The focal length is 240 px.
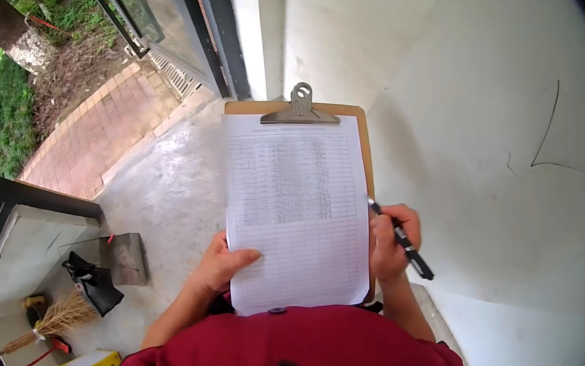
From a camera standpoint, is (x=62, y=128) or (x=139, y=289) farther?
(x=62, y=128)

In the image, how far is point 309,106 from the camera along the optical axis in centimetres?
34.5

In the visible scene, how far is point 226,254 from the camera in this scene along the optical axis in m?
0.299

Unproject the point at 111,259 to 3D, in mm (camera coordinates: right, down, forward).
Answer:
(-1218, 507, 1219)

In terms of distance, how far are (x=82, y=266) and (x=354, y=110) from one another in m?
1.387

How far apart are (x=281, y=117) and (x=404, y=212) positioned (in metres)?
0.214

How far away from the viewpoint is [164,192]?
1445mm

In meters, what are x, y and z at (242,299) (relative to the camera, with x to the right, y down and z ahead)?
(-0.069, 0.168, 0.310)

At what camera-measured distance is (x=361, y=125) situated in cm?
37.4

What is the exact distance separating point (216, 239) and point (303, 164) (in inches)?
6.49

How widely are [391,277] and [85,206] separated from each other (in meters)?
1.758

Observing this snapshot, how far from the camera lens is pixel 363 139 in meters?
0.372

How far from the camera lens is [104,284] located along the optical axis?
884 millimetres

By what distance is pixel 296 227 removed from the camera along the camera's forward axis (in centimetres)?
33.4

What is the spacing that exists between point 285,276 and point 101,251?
5.060 feet

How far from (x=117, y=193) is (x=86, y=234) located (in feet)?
1.354

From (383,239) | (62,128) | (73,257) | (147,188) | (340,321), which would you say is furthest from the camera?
(62,128)

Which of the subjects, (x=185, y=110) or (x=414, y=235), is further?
(x=185, y=110)

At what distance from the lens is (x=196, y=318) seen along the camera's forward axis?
293mm

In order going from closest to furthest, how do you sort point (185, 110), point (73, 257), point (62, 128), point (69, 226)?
point (73, 257) < point (69, 226) < point (185, 110) < point (62, 128)

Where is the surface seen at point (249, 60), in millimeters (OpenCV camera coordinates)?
(-223, -689, 1194)

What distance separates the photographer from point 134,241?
1255 millimetres
